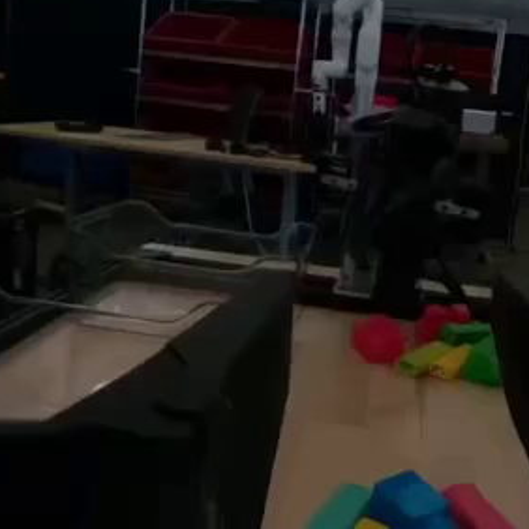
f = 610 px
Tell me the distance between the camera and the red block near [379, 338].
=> 25.0in
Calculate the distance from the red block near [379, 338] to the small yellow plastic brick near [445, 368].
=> 2.9in
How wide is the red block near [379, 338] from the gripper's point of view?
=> 2.2in
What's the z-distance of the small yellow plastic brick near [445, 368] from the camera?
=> 24.2in
